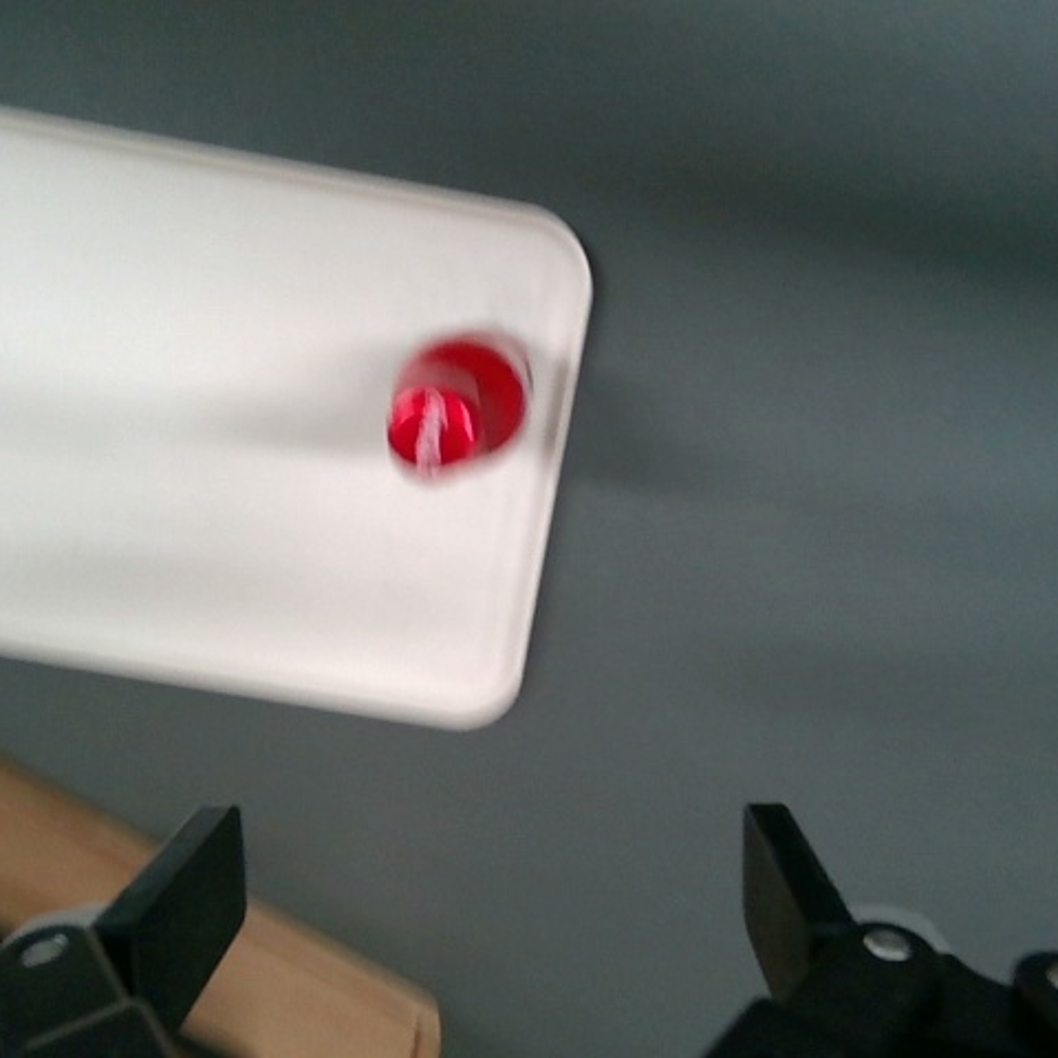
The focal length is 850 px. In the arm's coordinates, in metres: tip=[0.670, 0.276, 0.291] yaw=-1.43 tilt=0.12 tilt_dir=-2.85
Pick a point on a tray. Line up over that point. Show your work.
Tray: pixel (109, 419)
Spot straight below the gripper: (509, 490)
Gap right in the image ≈ -0.204 m
Gap up in the image ≈ 0.042 m
Image right, in the arm's axes = (cos(yaw), sin(yaw)) = (cos(-1.43), sin(-1.43)) = (0.140, -0.990)
Image up, in the arm's axes = (-sin(yaw), cos(yaw)) = (0.990, 0.140)
Move = gap right · image right + gap up · image up = -0.204 · (0.140, -0.990) + 0.042 · (0.990, 0.140) = (0.013, 0.208) m
Target = tip + move = (0.670, 0.276) + (0.013, 0.208) = (0.683, 0.484) m
Distance to move = √(0.013² + 0.208²) = 0.208 m
Already lined up (within 0.02 m)? 0.208 ≥ 0.02, so no
